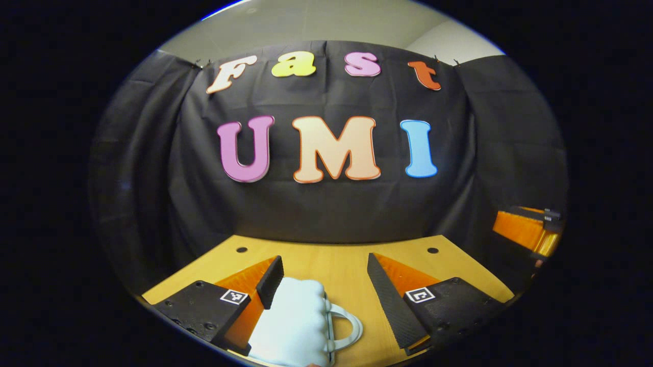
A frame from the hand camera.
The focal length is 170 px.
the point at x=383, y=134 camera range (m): 0.60
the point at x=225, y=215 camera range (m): 0.71
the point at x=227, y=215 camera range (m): 0.71
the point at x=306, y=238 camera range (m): 0.69
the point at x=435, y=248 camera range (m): 0.54
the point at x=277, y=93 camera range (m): 0.59
